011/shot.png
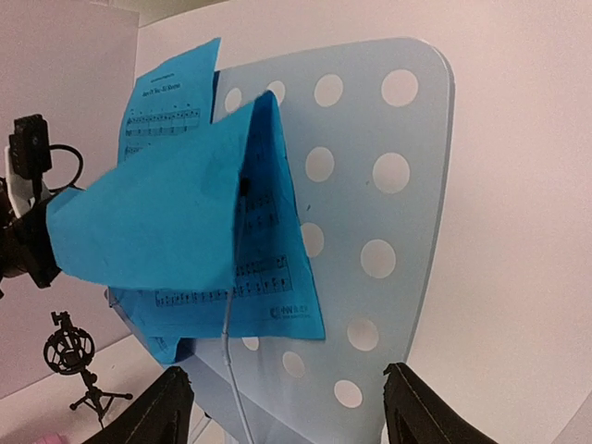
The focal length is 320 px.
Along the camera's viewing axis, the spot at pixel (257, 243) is 21 centimetres out.
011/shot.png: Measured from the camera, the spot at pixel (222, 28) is 56 centimetres away.
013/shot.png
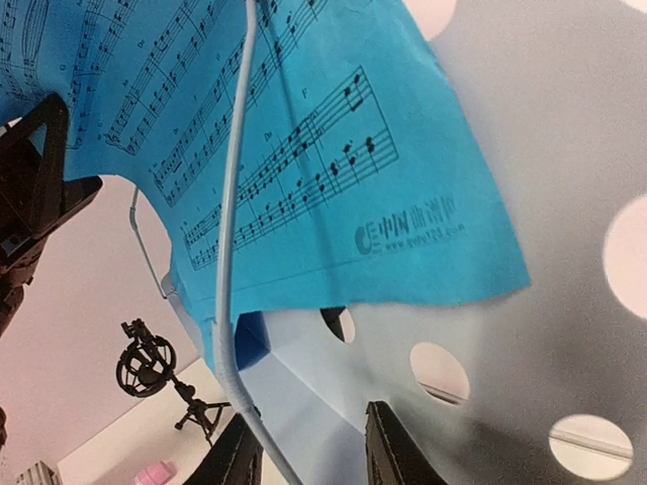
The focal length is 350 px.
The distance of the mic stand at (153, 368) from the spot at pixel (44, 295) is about 35 centimetres.
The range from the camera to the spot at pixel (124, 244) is 67 centimetres.
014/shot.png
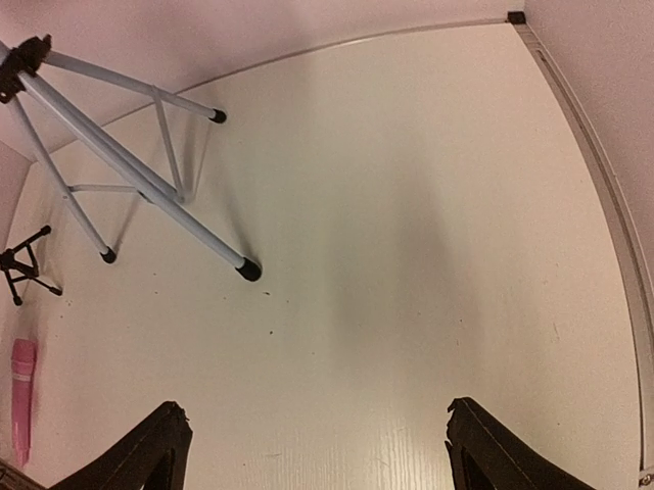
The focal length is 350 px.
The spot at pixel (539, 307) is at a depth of 29 centimetres.
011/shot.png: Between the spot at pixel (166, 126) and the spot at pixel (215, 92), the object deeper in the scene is the spot at pixel (166, 126).
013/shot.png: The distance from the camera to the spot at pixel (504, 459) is 7 centimetres.
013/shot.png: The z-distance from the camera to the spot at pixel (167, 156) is 16 centimetres.
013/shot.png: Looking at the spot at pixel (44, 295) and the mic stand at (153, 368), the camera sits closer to the mic stand at (153, 368).
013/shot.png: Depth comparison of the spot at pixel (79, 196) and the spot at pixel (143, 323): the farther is the spot at pixel (143, 323).
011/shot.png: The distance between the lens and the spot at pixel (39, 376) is 62 centimetres.
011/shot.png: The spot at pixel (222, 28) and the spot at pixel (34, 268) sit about 56 centimetres from each other.
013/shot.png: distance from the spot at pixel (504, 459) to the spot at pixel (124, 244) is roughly 76 centimetres
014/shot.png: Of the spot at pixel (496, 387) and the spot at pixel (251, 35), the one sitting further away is the spot at pixel (251, 35).
